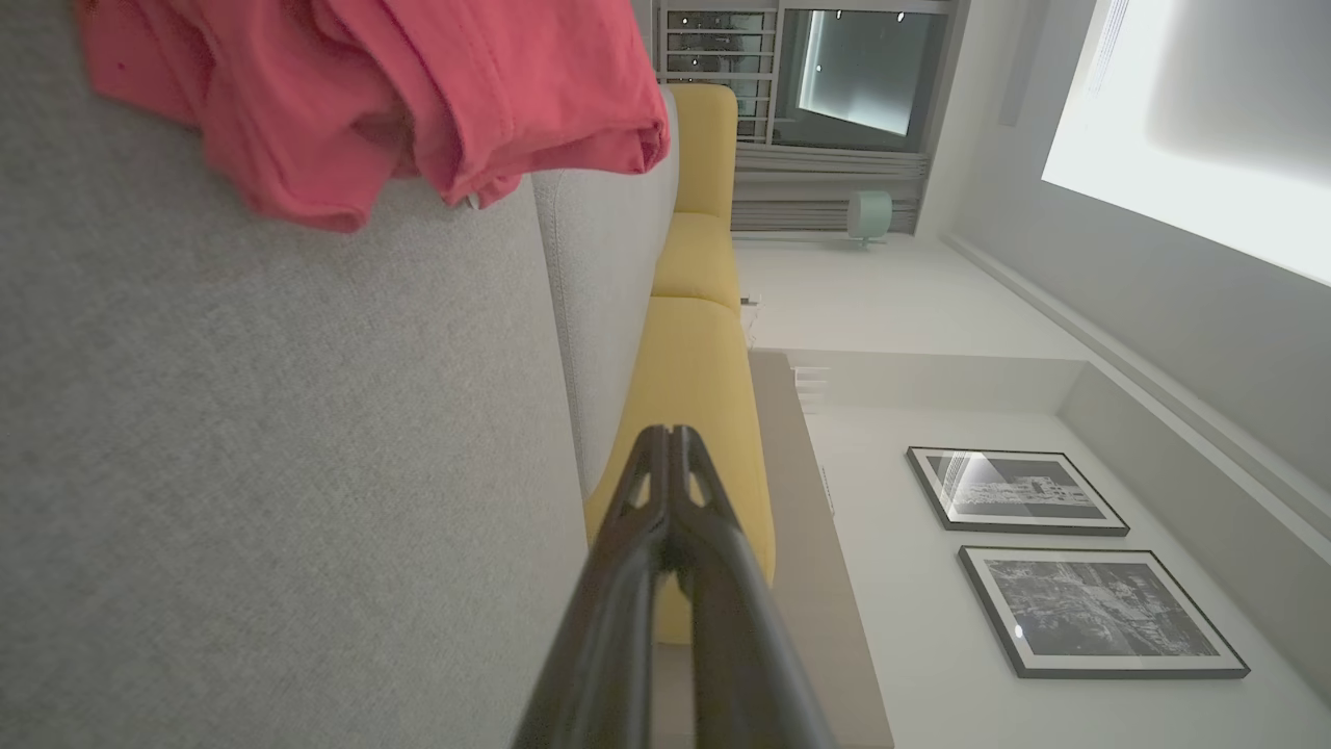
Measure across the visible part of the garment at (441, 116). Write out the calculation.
Actual size ≈ 14.5 cm
Opposite edges: (160, 116), (667, 116)
Apparent size = 667 - 160 = 507 px
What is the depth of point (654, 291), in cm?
187.9
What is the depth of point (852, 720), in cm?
92.3
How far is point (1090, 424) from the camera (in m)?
2.061
